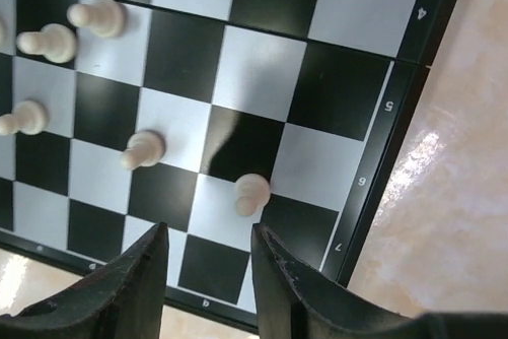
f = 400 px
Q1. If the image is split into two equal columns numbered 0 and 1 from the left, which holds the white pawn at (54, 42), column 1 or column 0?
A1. column 0

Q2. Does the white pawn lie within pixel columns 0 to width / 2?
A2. yes

